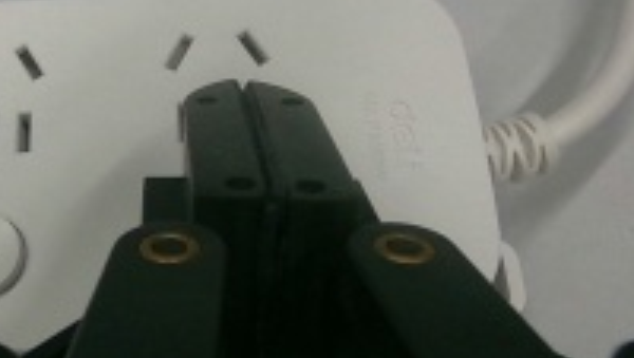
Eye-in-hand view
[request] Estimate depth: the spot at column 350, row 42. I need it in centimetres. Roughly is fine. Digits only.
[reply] 13
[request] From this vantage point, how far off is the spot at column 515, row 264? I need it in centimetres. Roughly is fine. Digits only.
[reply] 15
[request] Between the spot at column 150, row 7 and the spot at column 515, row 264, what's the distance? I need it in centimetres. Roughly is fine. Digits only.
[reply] 9
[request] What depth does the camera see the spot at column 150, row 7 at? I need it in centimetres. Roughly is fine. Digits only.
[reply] 13
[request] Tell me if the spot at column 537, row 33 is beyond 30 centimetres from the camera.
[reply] no
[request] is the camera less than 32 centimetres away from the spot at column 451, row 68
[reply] yes
